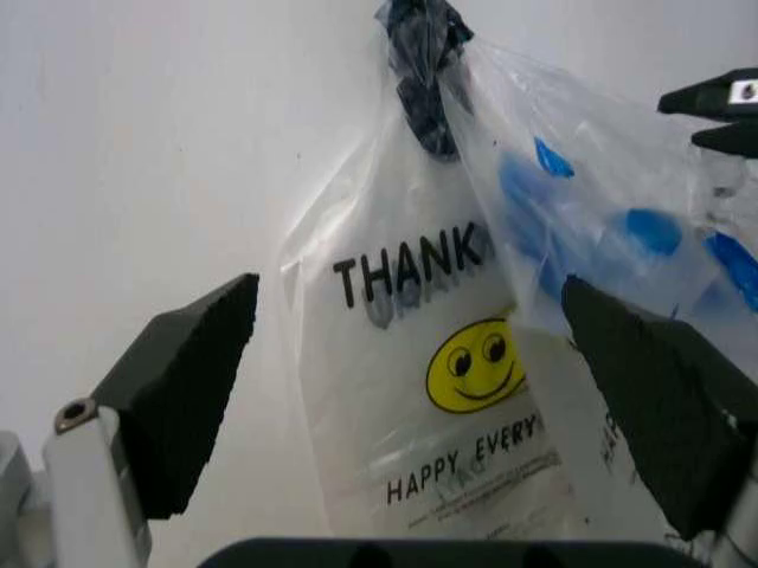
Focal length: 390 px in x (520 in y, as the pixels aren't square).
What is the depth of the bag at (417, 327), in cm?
33.8
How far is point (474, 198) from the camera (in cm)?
33.8
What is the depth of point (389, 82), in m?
0.336
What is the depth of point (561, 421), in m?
0.352
